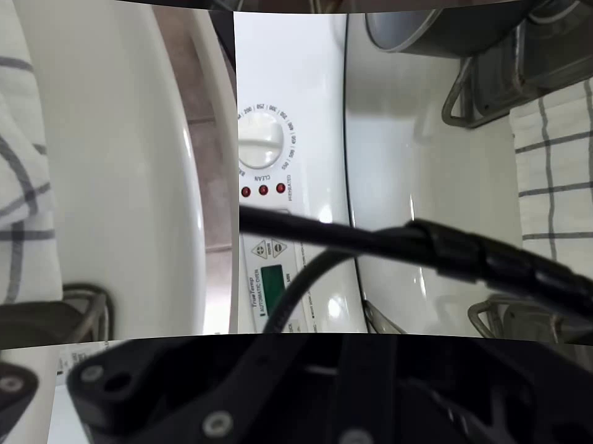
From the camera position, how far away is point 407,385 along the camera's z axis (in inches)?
3.18

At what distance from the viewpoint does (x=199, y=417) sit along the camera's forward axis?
8.3cm

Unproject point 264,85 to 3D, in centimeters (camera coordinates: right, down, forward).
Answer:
(-2.5, -11.1, 36.9)

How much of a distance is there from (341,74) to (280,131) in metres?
0.066

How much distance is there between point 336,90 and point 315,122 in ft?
0.095

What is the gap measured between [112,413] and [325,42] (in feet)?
1.033

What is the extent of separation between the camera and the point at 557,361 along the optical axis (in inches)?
3.49

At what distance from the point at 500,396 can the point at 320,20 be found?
0.317 meters

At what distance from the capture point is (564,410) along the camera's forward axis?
0.239 ft

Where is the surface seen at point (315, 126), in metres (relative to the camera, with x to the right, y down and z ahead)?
(0.015, -0.074, 0.351)

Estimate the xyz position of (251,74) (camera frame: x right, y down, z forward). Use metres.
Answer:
(-0.036, -0.121, 0.373)

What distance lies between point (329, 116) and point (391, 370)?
11.01 inches

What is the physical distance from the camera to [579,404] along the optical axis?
0.244 ft

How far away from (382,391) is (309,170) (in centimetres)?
28.6

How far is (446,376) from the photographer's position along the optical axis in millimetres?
94

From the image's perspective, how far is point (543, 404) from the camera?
7.8 cm

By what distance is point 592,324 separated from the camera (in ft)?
0.383

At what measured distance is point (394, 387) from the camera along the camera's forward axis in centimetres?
8.0
